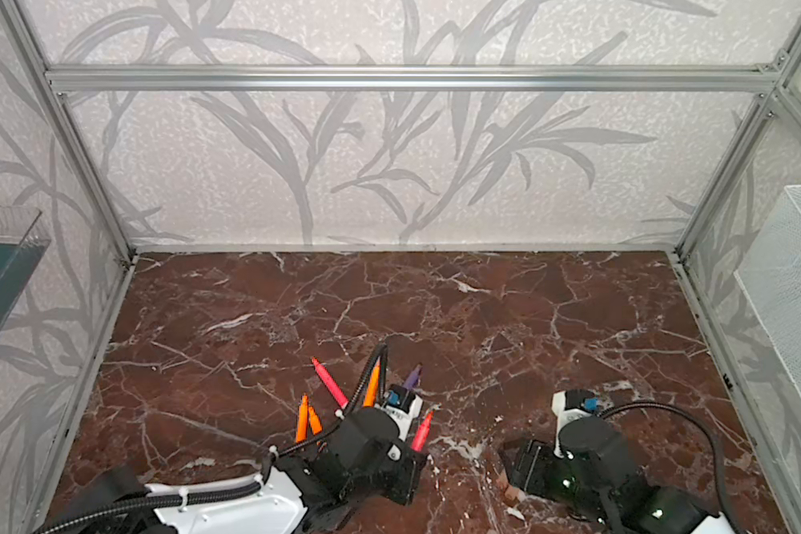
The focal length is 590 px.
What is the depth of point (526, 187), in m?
1.175
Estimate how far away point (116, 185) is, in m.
1.144
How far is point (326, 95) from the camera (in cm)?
101.6
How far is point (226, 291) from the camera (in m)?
1.174
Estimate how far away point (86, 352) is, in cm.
113.2
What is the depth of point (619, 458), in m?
0.630
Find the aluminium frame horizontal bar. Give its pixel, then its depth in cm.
(58, 78), 95.4 cm
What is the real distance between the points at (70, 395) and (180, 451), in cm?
27.8
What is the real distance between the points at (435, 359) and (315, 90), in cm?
51.7
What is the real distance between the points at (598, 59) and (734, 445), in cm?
67.1
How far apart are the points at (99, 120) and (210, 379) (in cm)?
49.6
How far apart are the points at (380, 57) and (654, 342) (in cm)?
70.8
